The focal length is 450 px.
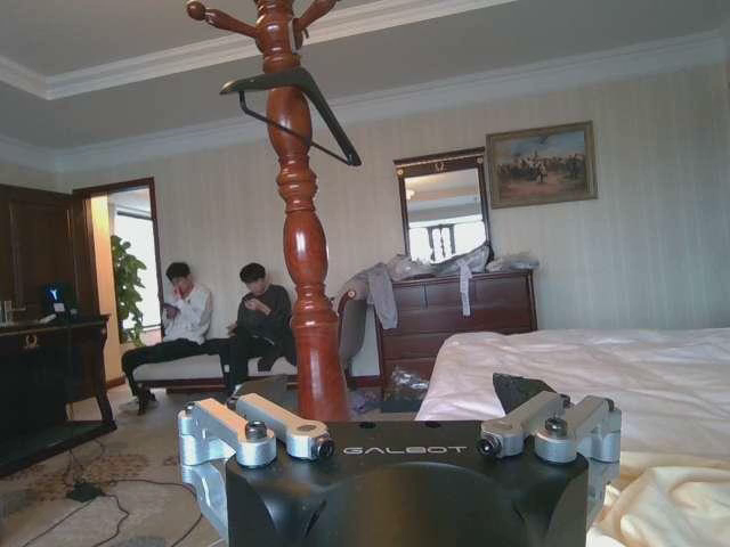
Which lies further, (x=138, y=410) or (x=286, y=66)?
(x=138, y=410)

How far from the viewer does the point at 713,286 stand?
3374 millimetres

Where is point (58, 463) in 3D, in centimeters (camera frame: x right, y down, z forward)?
(-180.5, 108.0, 259.0)

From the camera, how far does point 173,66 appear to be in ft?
10.356

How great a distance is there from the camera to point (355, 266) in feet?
12.903

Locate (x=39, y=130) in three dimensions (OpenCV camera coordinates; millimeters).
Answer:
(-2936, -1321, 3967)

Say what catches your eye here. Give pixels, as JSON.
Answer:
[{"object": "black clothes hanger", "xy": [262, 80]}, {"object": "red wooden coat stand", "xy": [299, 285]}]

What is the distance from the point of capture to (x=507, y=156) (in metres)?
3.669

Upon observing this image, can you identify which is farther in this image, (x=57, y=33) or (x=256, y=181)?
(x=256, y=181)

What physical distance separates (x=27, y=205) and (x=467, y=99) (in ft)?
13.150

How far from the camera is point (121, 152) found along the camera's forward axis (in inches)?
174.05

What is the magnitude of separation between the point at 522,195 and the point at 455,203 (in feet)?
1.776

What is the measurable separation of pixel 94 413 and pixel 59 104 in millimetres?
2480

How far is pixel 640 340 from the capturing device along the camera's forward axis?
1.489m

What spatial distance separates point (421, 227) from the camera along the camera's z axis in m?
3.784

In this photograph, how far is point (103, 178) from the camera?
4.476 m

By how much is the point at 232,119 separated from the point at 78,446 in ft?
9.451

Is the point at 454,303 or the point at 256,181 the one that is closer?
the point at 454,303
